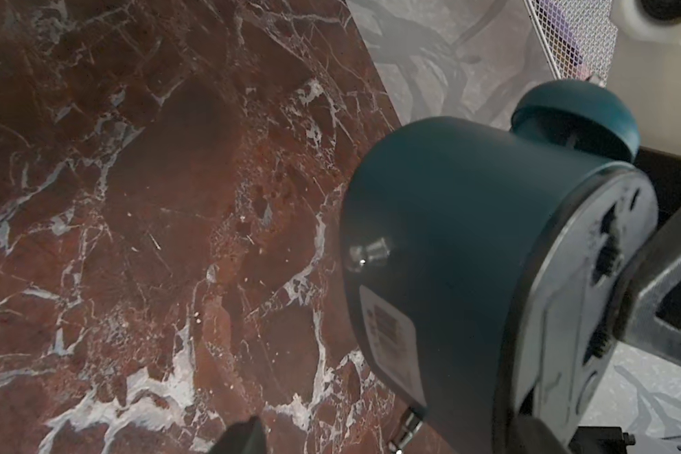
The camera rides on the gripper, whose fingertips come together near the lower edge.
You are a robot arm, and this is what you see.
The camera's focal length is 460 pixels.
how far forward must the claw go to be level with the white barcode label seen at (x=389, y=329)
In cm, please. I'd say 2.5 cm.
